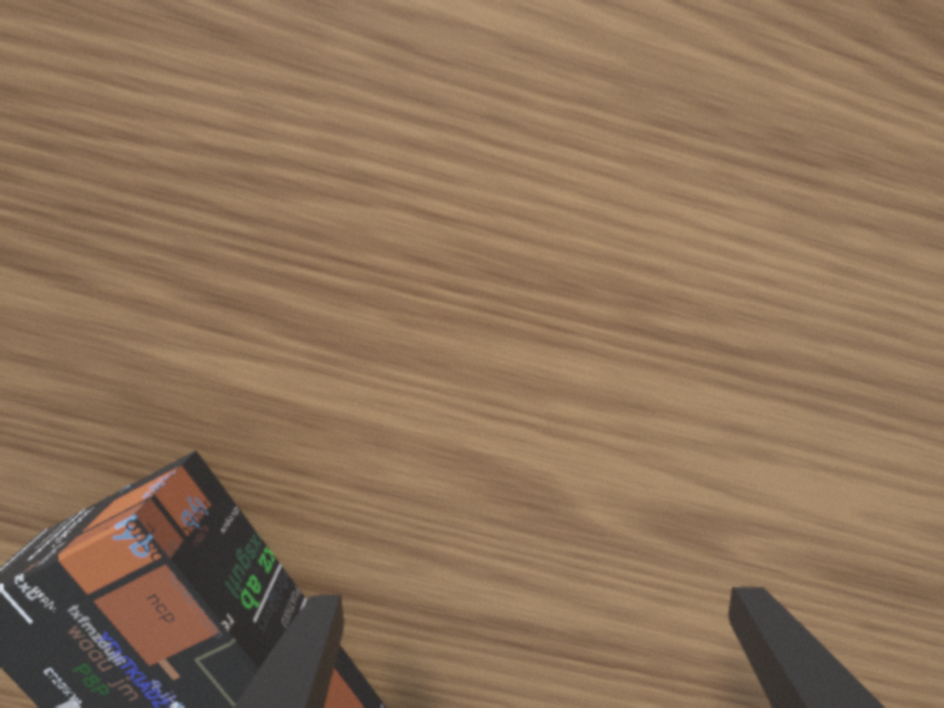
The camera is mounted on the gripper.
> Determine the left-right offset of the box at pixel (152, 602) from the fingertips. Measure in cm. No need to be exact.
left: 7 cm
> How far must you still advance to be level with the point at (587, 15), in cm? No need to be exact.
3 cm
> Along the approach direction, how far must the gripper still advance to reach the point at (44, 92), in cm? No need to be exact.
3 cm
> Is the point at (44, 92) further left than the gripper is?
yes
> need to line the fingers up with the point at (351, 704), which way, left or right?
left
